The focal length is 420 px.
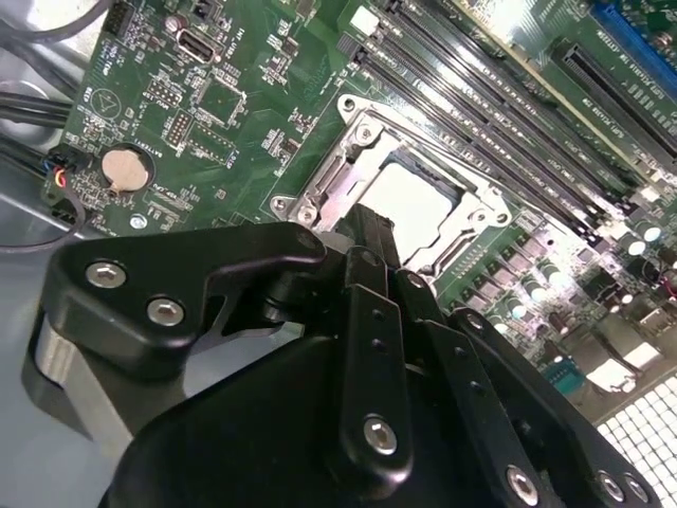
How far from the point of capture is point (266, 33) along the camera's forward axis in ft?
0.548

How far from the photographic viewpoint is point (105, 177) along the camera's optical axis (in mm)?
189

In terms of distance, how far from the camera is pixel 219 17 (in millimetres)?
164

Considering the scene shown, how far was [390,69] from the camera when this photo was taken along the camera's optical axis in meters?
0.173

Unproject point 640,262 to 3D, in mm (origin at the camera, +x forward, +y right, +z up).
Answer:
(222, 163, -6)

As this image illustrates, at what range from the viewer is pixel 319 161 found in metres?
0.193

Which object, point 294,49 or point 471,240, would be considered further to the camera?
point 471,240

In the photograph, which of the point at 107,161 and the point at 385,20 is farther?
the point at 107,161

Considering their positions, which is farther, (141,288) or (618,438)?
(618,438)

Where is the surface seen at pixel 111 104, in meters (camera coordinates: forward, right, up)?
(0.179, -0.097, 0.064)

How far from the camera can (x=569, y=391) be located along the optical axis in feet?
0.843

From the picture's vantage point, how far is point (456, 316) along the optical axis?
0.117m

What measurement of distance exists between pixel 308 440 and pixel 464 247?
166mm

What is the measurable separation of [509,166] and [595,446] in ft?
0.454

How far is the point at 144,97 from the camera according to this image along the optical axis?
0.584 feet

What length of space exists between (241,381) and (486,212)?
164 millimetres

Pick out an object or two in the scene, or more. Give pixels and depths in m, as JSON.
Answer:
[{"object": "cpu", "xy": [408, 201], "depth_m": 0.196}]

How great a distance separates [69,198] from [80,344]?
0.162m
